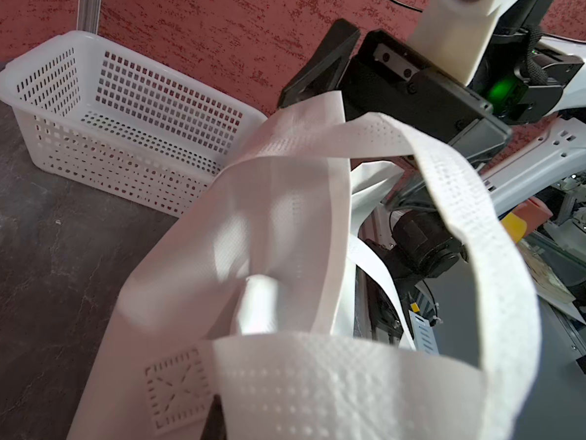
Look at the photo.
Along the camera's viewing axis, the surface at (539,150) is 494 millimetres out.
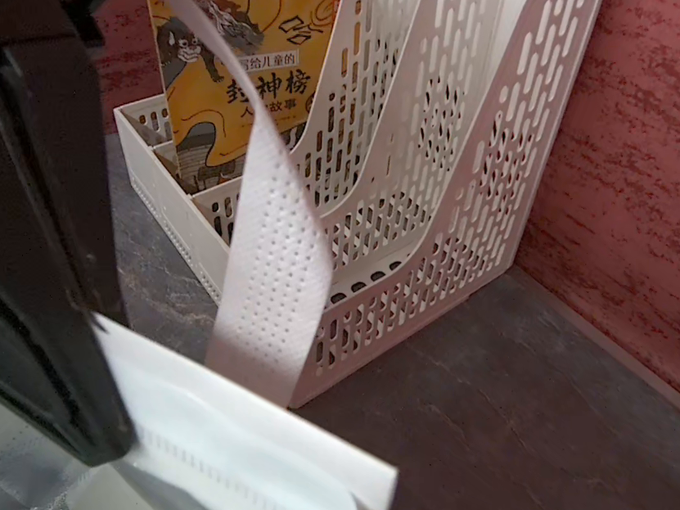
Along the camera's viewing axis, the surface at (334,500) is 96 millimetres out.
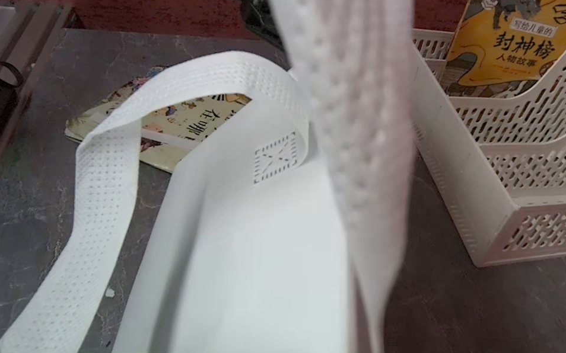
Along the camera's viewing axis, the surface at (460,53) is 449 millimetres out.
